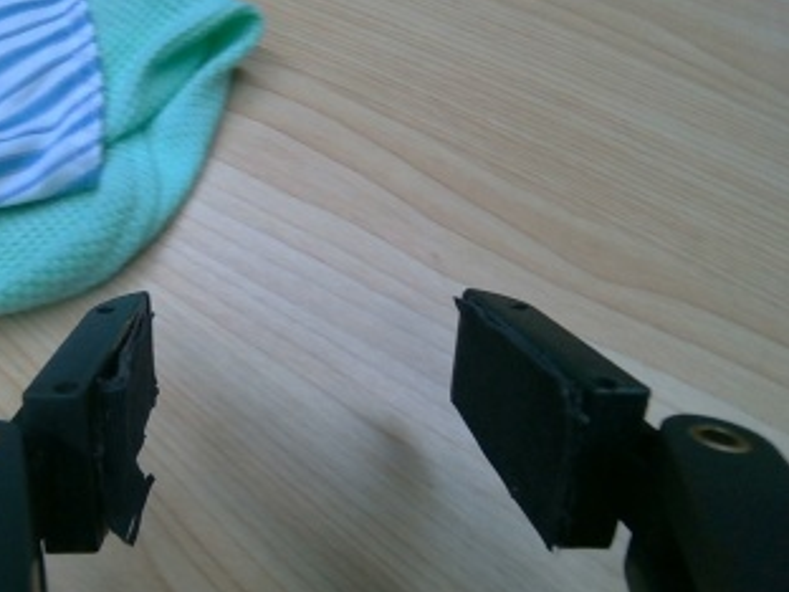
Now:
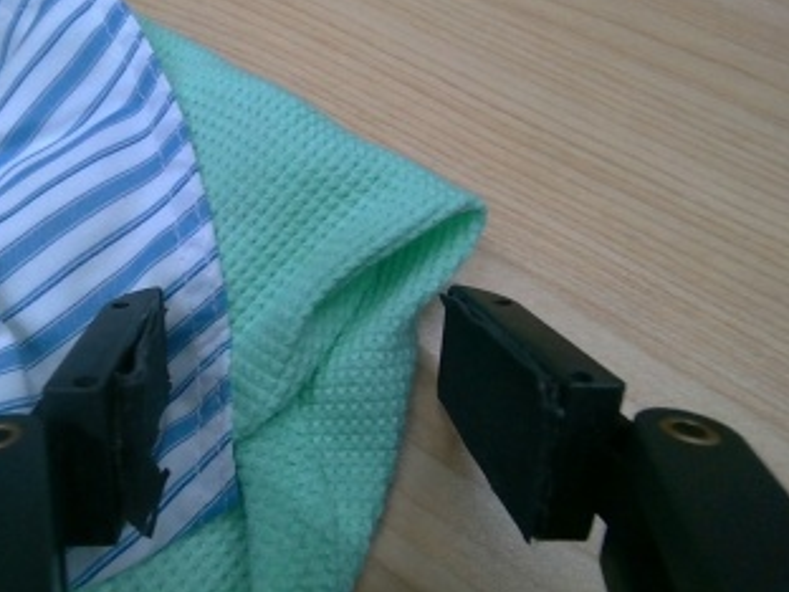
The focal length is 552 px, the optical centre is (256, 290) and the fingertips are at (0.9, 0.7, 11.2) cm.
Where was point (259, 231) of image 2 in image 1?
[121, 31]
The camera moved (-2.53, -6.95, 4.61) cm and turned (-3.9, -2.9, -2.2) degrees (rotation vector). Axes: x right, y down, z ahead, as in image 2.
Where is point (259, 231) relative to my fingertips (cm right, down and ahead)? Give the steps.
Same point in image 1: (121, 31)
Lens distortion: small
Corrected for the turn = (121, 31) rotated by (3.9, 2.9, 2.2) degrees = (157, -18)
Disparity in y = -18 - 231 = -249 px
Pixels from centre = -18 - 290 = -308 px
Depth = (focal length * move down - pixels from centre * move ahead) / disparity = (552 * (-6.95) - (-308) * 4.61) / (-249) = (-3836.4 - (-1419.88)) / (-249) = -2416.52 / (-249) = 9.7 cm
Right of the camera = (x - centre x) * depth / focal length = (259 - 256) * 9.7 / 552 = 0.1 cm
Down from the camera = (y - centre y) * depth / focal length = (231 - 290) * 9.7 / 552 = -1.0 cm
From the fingertips = (right, down, depth) - fingertips = (0.1, -1.0, 9.7) - (0.9, 0.7, 11.2) = (-0.8, -1.7, -1.5) cm
Between the fingers? no
